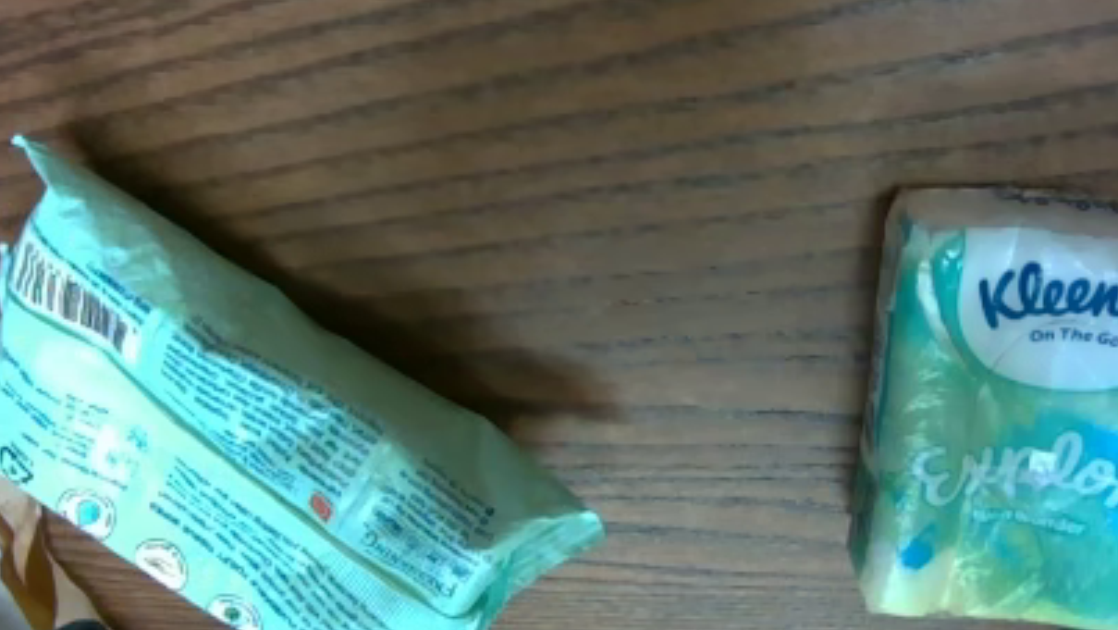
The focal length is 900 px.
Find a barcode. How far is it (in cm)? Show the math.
Location: (43, 281)
Edge pixels: (18, 261), (132, 358)
Size in the image = √((132 - 18)² + (358 - 261)²) = 150 px
True size ≈ 2.7 cm
Distance = focal length × true size / size in the image = 900 × 2.7 / 150 = 16.2 cm
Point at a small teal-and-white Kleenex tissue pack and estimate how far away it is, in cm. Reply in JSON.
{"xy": [1066, 301], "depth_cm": 13.4}
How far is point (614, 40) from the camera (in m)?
0.153
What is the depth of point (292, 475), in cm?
16.7
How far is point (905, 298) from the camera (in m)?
0.140
